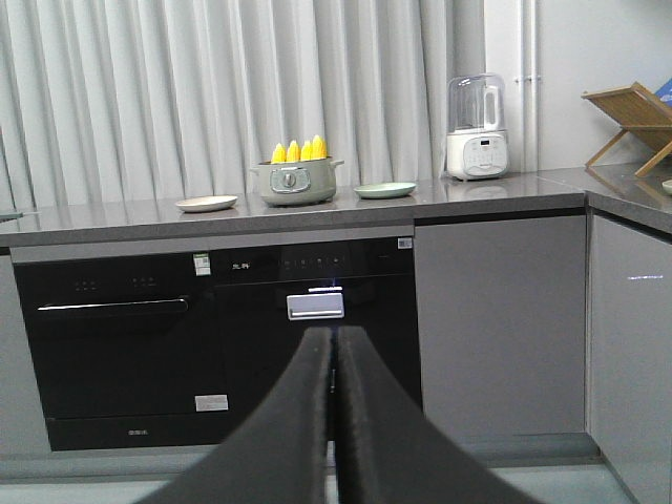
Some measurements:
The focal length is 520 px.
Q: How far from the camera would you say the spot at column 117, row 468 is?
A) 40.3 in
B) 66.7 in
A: B) 66.7 in
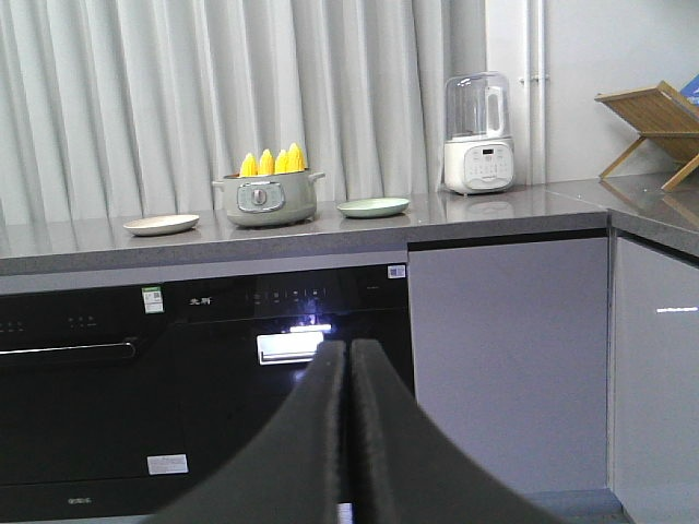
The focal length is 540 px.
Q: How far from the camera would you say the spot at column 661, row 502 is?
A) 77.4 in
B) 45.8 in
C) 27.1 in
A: B) 45.8 in
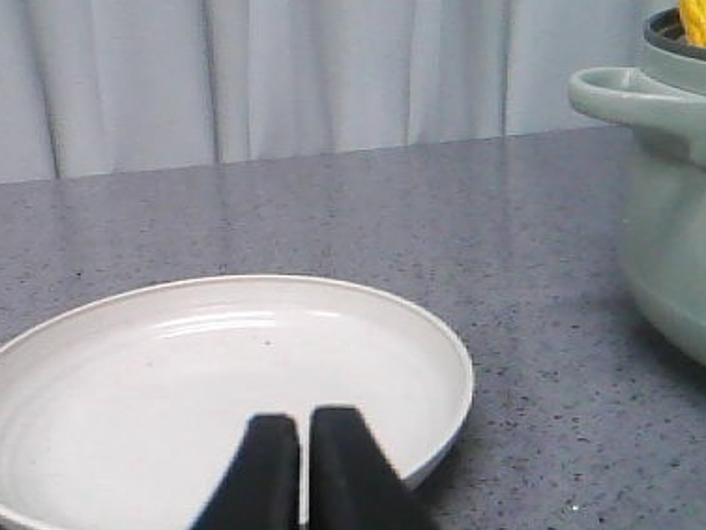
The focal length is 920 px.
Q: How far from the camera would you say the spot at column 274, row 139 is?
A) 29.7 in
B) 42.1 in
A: A) 29.7 in
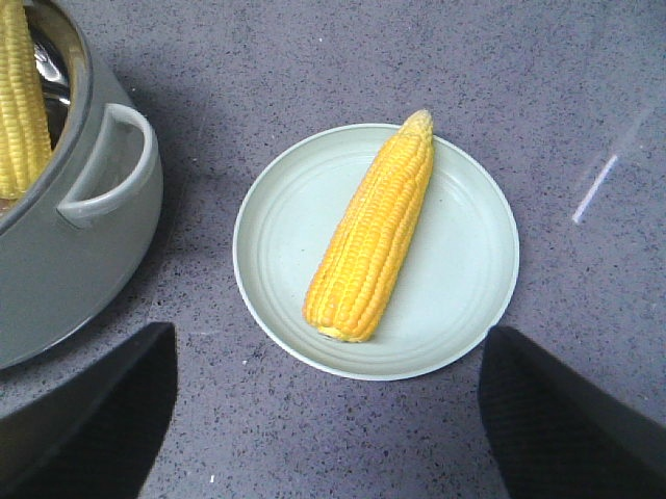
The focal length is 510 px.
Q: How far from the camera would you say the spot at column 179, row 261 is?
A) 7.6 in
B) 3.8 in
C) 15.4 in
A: C) 15.4 in
